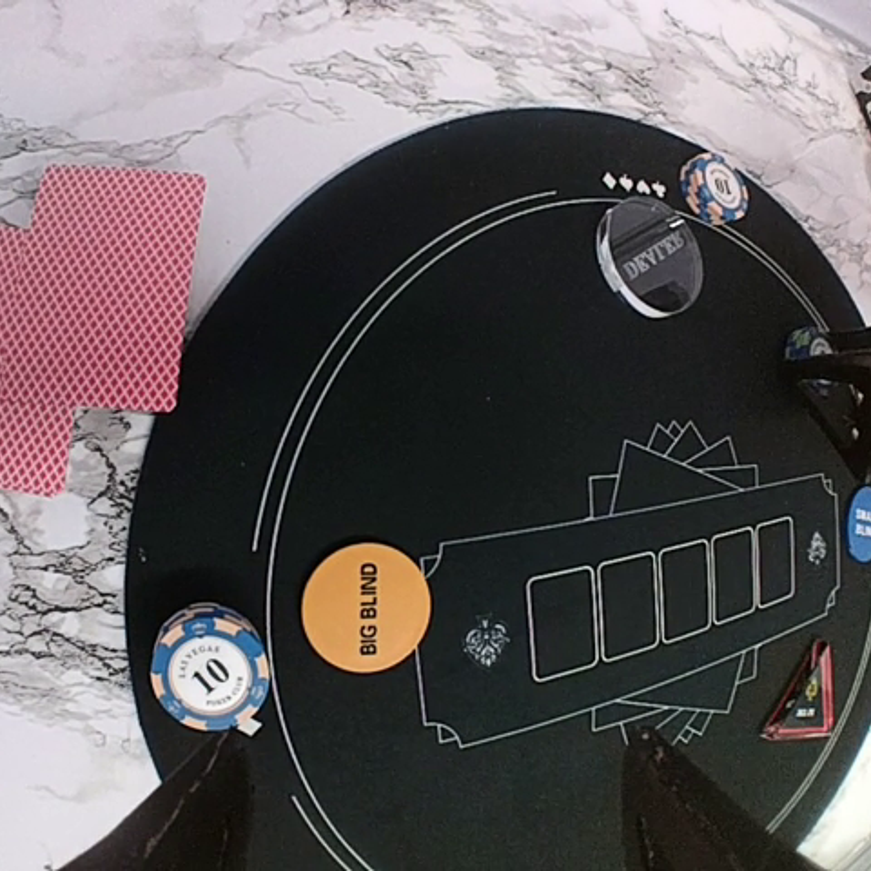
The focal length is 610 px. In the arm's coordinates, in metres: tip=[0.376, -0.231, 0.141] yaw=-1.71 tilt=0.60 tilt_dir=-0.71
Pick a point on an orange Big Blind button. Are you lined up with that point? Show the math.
Orange Big Blind button: at (367, 597)
Spot straight below the gripper: (312, 618)
Gap right in the picture ≈ 0.020 m
Gap up in the picture ≈ 0.007 m
Picture right, in the arm's axes = (cos(yaw), sin(yaw)) = (cos(-1.71), sin(-1.71)) = (-0.139, -0.990)
Picture up, in the arm's axes = (-sin(yaw), cos(yaw)) = (0.990, -0.139)
Move = gap right × picture right + gap up × picture up = 0.020 × (-0.139, -0.990) + 0.007 × (0.990, -0.139) = (0.004, -0.021) m
Goal = tip + move = (0.376, -0.231) + (0.004, -0.021) = (0.380, -0.252) m
Distance to move = √(0.004² + (-0.021)²) = 0.021 m
Lined up (within 0.02 m)? 0.021 ≥ 0.02, so no
